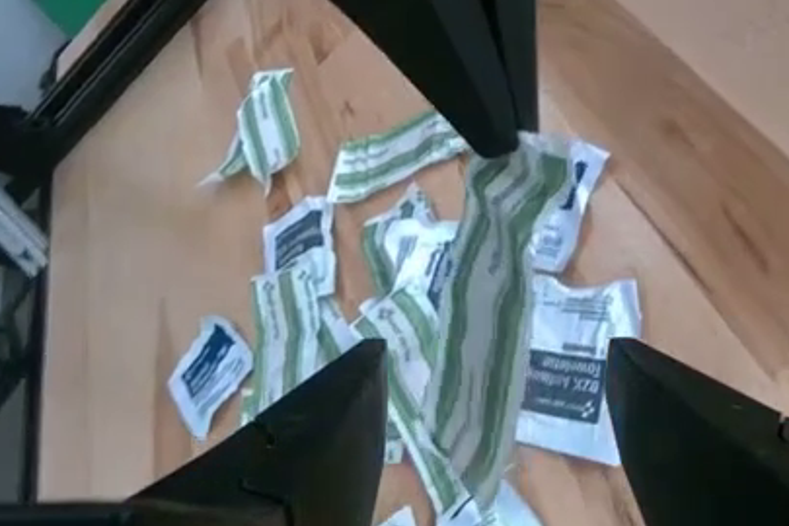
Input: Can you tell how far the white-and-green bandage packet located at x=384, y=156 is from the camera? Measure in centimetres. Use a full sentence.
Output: The white-and-green bandage packet located at x=384, y=156 appears at a camera distance of 29.4 cm.
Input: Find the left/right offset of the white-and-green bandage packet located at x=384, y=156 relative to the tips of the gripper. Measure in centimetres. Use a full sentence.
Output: The TCP must translate sideways to align with the white-and-green bandage packet located at x=384, y=156, by 3.9 cm to the left.
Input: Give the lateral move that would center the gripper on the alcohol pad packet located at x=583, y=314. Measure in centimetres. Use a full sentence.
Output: Measured left/right from the fingertips, the alcohol pad packet located at x=583, y=314 sits 3.4 cm to the right.
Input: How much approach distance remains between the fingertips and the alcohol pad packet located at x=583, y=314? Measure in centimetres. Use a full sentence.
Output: Along where the gripper points, the separation between its tips and the alcohol pad packet located at x=583, y=314 is 8.9 cm.
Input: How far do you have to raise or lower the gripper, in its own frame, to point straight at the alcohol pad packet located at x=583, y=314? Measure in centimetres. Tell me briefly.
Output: You'd move 3.5 cm down.
